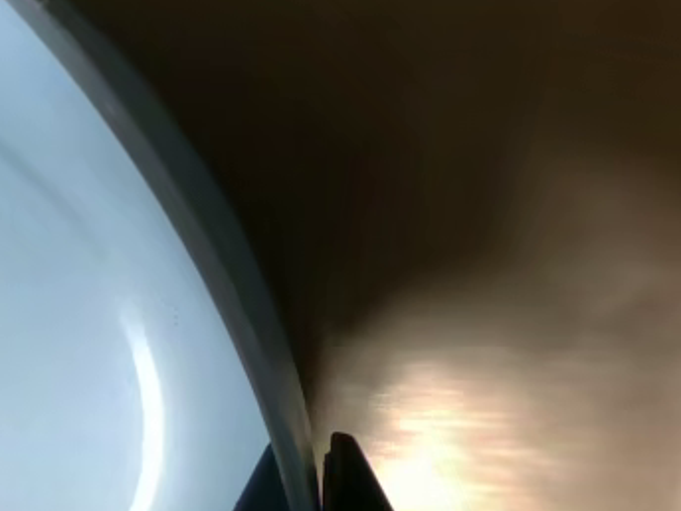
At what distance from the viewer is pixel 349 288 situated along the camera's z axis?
11.8 cm

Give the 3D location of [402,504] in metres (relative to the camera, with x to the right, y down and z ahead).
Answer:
(0.012, 0.049, 0.126)

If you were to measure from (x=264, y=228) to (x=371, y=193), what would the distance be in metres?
0.02

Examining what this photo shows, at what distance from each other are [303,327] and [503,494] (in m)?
0.05

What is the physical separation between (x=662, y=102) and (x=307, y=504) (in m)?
0.08

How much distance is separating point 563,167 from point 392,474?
0.07 meters

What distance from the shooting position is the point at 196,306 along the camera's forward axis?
0.374 ft

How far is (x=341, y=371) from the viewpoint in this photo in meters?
0.12

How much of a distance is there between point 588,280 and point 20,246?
101mm

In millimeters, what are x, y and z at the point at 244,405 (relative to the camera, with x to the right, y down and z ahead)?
(-18, 27, 117)

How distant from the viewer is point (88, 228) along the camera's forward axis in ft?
0.37

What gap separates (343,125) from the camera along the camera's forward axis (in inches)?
4.32

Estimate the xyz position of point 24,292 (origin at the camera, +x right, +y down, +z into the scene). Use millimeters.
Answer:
(-60, 7, 118)

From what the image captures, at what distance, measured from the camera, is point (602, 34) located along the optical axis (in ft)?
0.33

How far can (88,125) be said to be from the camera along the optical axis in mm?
109

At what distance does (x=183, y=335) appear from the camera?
116mm

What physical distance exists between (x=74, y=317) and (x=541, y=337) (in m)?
0.09

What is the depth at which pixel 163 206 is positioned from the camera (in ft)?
0.36
